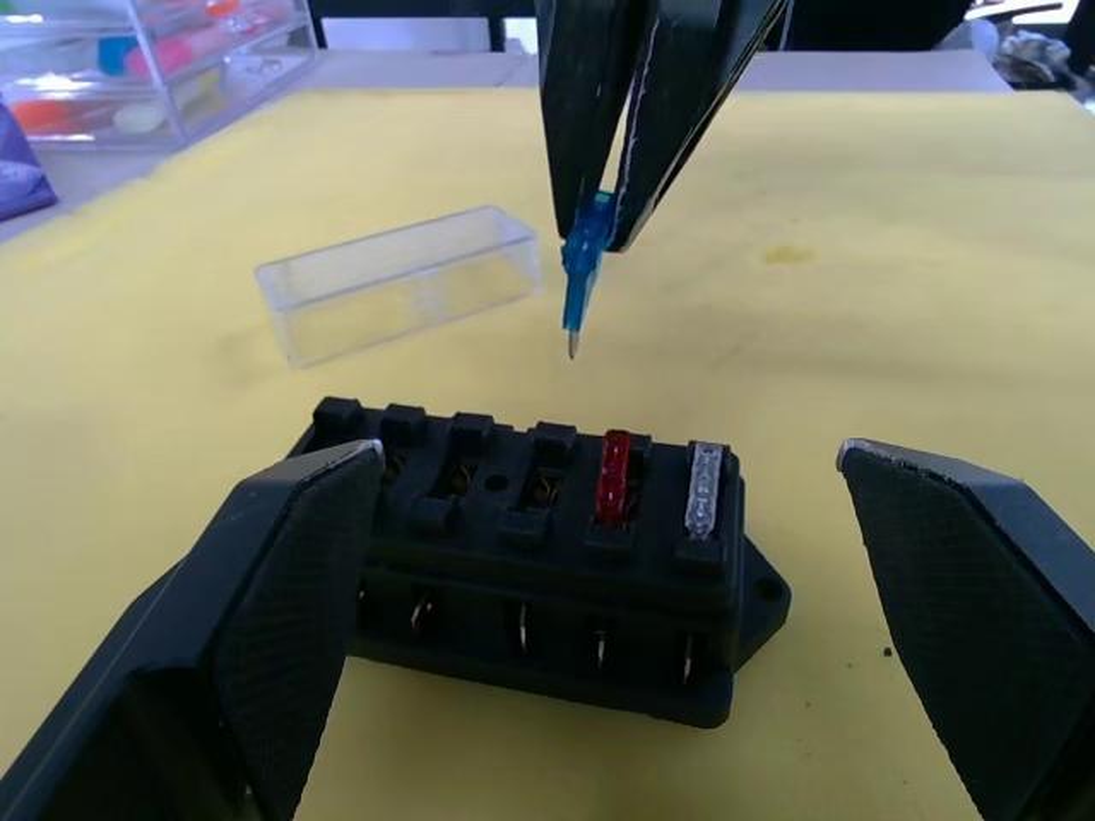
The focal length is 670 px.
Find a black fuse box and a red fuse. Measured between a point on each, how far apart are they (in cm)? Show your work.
Black fuse box: pixel (550, 560), depth ≈ 11.4 cm
Red fuse: pixel (609, 505), depth ≈ 11.8 cm
Gap across the image ≈ 1.4 cm
Depth gap = 11.8 - 11.4 = 0.4 cm
Total distance = √(gap across the image² + depth gap²) = √(1.4² + 0.4²) = 1.5 cm
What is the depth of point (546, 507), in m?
0.125
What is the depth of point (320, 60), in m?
0.700
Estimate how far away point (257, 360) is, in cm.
21.6
